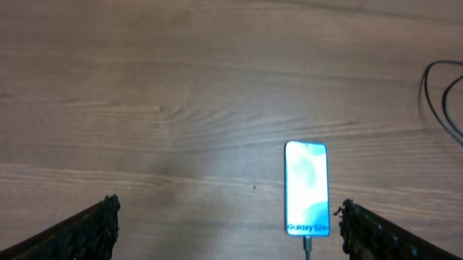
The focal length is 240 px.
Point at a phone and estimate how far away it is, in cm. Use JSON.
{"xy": [306, 154], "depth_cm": 41.9}
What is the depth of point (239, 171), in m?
0.41
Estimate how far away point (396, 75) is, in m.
0.48
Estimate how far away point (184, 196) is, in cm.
39.2
